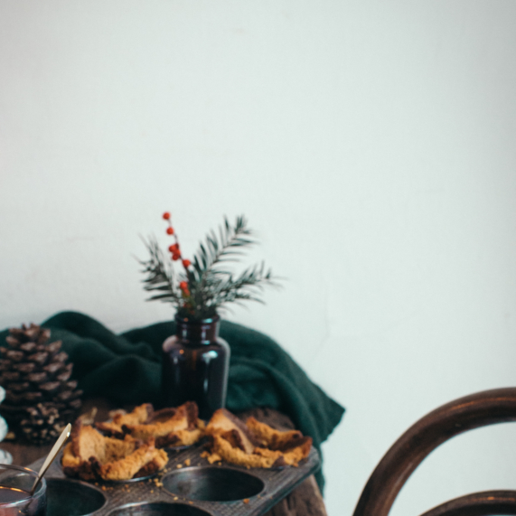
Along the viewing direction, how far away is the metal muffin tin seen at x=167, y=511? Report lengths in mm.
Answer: The camera sees the metal muffin tin seen at x=167, y=511 at a depth of 897 mm.
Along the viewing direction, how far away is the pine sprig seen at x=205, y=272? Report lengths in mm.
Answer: The camera sees the pine sprig seen at x=205, y=272 at a depth of 1084 mm.
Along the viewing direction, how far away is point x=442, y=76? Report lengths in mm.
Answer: The camera sees point x=442, y=76 at a depth of 1392 mm.
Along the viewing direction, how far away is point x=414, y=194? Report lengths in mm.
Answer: The camera sees point x=414, y=194 at a depth of 1431 mm.
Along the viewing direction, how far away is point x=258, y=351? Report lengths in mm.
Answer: The camera sees point x=258, y=351 at a depth of 1310 mm.
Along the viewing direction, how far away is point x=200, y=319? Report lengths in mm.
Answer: The camera sees point x=200, y=319 at a depth of 1088 mm.
